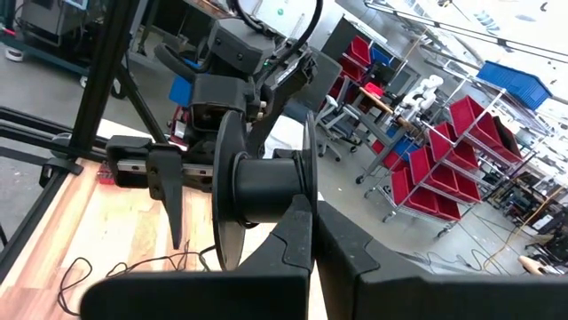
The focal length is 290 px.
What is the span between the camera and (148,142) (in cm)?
25.3

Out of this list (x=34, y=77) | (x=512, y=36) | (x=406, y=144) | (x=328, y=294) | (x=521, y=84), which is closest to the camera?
(x=328, y=294)

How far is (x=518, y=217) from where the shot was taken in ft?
15.675

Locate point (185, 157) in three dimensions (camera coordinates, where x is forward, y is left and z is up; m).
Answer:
(0.268, 0.094, 0.003)

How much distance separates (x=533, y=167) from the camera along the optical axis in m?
4.474

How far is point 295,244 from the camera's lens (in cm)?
6.9

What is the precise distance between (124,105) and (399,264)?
2591 millimetres

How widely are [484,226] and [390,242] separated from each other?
10.834 ft

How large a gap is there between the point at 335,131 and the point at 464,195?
5.746 ft

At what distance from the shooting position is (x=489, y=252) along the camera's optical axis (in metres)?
4.228

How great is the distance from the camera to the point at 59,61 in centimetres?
200.9

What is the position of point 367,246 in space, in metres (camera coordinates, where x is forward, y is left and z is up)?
(0.069, -0.020, -0.020)

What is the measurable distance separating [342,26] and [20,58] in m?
4.023

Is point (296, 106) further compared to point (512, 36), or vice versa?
point (512, 36)

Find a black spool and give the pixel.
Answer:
(266, 192)

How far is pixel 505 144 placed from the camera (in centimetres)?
311.4

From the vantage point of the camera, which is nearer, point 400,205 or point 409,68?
point 400,205

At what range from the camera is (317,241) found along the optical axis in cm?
9.0
